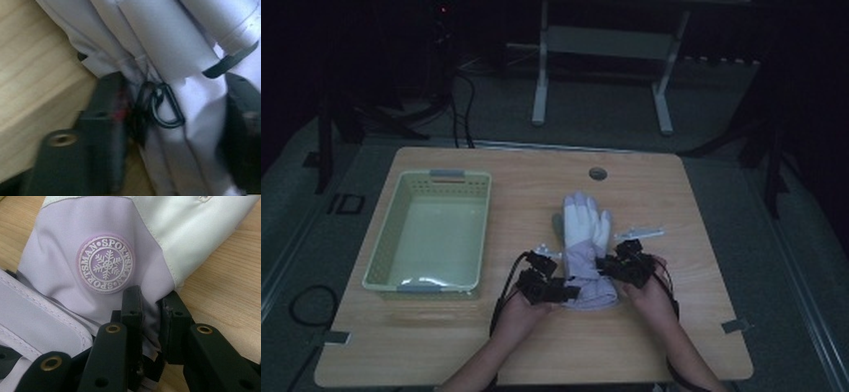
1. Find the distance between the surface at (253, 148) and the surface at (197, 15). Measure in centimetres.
3.8
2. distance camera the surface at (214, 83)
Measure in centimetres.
8.4
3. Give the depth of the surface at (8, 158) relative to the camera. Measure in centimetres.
9.6
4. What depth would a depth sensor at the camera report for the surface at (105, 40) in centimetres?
9.3
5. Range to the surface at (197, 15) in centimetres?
7.2
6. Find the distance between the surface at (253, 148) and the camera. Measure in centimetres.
7.1
